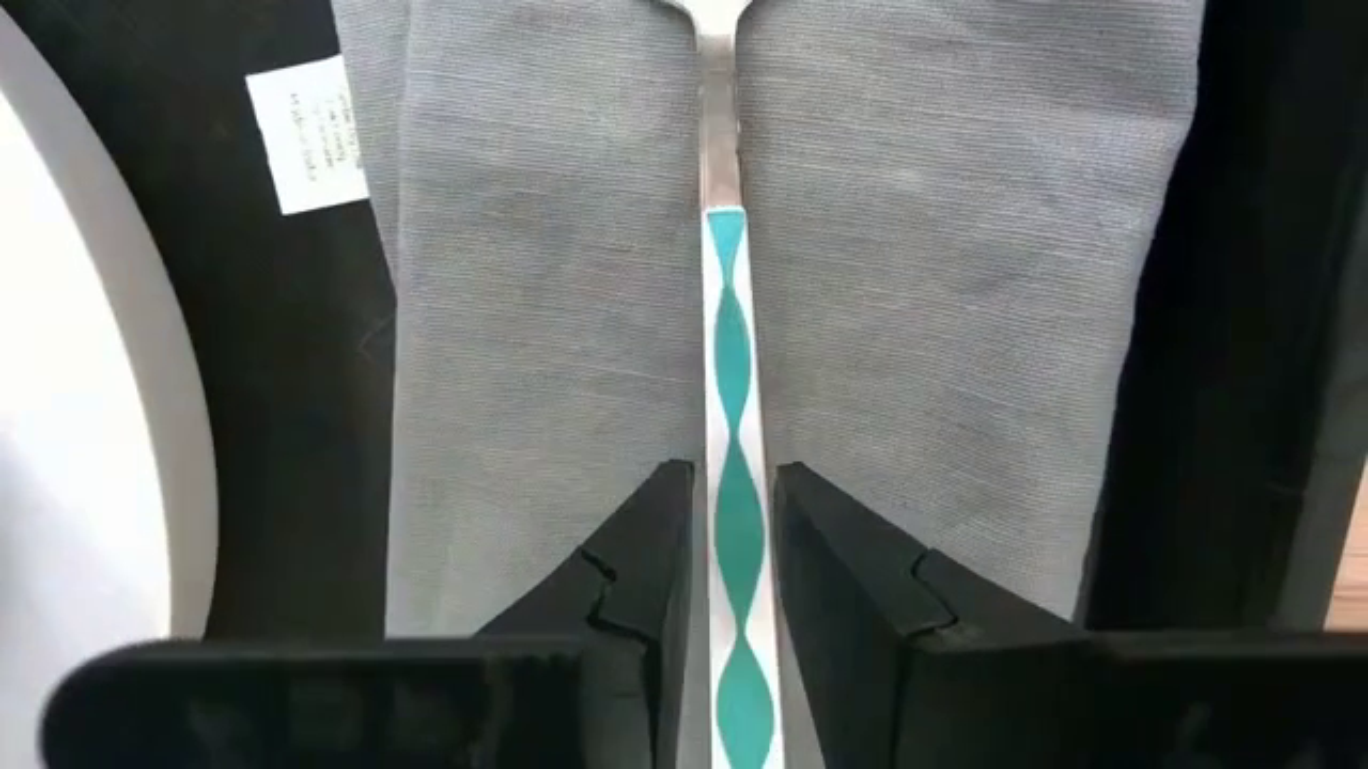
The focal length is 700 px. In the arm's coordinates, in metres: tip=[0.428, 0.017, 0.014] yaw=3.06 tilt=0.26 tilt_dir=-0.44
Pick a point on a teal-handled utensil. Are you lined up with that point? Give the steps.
Teal-handled utensil: at (727, 406)
Spot straight below the gripper: (753, 496)
Offset right in the picture ≈ -0.005 m
Offset up in the picture ≈ 0.013 m
Picture right, in the arm's axes = (cos(yaw), sin(yaw)) = (cos(3.06), sin(3.06)) = (-0.997, 0.082)
Picture up, in the arm's axes = (-sin(yaw), cos(yaw)) = (-0.082, -0.997)
Move = offset right × picture right + offset up × picture up = -0.005 × (-0.997, 0.082) + 0.013 × (-0.082, -0.997) = (0.004, -0.013) m
Goal = tip + move = (0.428, 0.017) + (0.004, -0.013) = (0.432, 0.004) m
Distance to move = √(0.004² + (-0.013)²) = 0.014 m
Lined up (within 0.02 m)? 0.014 < 0.02, so yes
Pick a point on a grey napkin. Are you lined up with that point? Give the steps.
Grey napkin: at (941, 257)
Spot straight below the gripper: (753, 496)
Offset right in the picture ≈ 0.026 m
Offset up in the picture ≈ 0.037 m
Picture right, in the arm's axes = (cos(yaw), sin(yaw)) = (cos(3.06), sin(3.06)) = (-0.997, 0.082)
Picture up, in the arm's axes = (-sin(yaw), cos(yaw)) = (-0.082, -0.997)
Move = offset right × picture right + offset up × picture up = 0.026 × (-0.997, 0.082) + 0.037 × (-0.082, -0.997) = (-0.029, -0.035) m
Goal = tip + move = (0.428, 0.017) + (-0.029, -0.035) = (0.399, -0.018) m
Distance to move = √((-0.029)² + (-0.035)²) = 0.045 m
Lined up (within 0.02 m)? 0.045 ≥ 0.02, so no
